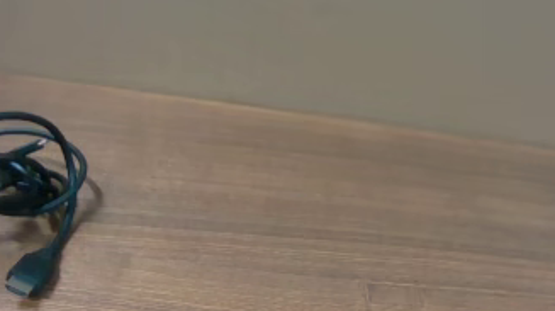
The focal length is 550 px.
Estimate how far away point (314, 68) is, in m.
0.610
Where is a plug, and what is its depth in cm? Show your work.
Position in the image: (29, 274)
Endpoints: (14, 292), (55, 251)
Size in pixels = √((55 - 14)² + (292 - 251)²) = 58 px
True size ≈ 3.7 cm
Distance from the camera = focal length · true size / size in pixels = 550 · 3.7 / 58 = 35.1 cm
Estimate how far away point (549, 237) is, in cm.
47.7
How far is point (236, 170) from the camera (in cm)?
49.3
